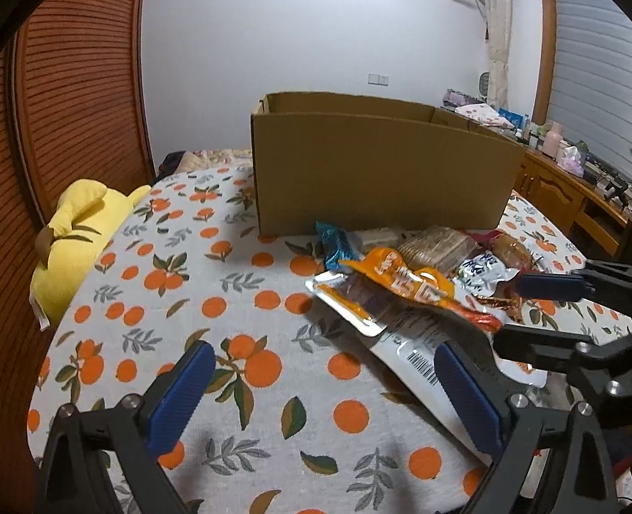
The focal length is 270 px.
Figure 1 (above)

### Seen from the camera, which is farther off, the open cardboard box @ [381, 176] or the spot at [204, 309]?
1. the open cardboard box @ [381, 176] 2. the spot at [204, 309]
1

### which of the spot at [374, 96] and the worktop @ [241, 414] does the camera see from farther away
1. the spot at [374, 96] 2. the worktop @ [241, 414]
1

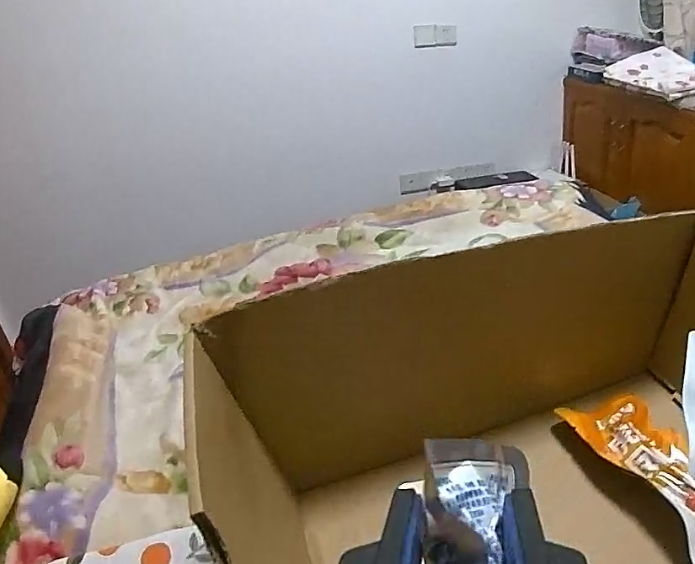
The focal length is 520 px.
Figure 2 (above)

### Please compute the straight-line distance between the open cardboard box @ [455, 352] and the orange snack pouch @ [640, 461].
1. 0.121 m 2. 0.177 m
1

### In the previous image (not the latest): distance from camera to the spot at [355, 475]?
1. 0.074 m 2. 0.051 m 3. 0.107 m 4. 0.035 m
3

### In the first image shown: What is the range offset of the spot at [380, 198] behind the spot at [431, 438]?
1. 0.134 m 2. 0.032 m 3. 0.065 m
1

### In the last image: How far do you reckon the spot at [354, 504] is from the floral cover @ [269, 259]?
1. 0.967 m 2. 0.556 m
1

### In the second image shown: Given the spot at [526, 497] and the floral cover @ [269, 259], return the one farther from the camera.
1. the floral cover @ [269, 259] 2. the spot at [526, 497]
1

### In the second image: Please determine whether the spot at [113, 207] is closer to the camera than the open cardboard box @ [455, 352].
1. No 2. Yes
1

